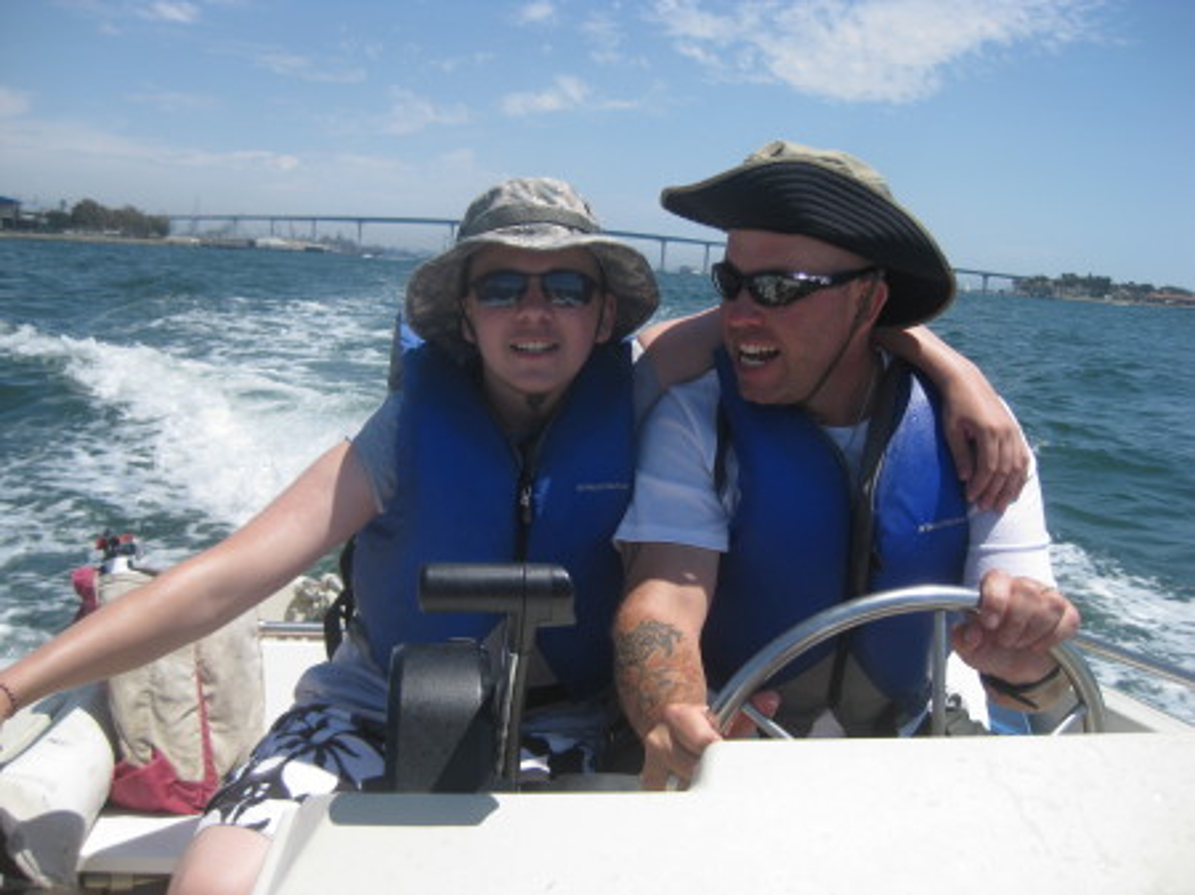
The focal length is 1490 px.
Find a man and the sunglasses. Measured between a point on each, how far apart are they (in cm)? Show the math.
Man: pixel (813, 476), depth ≈ 176.9 cm
Sunglasses: pixel (776, 282), depth ≈ 172.6 cm
Offset in the image plane ≈ 23.1 cm
Depth offset = 176.9 − 172.6 = 4.3 cm
Straight-line distance = √(offset in the image plane² + depth offset²) = √(23.1² + 4.3²) = 23.5 cm
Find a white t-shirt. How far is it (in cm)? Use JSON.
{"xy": [710, 511], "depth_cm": 174.6}
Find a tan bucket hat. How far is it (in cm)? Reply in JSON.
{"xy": [527, 232], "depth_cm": 170.0}
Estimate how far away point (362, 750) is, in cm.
169.0
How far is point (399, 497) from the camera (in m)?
1.771
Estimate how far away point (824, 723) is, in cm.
181.2
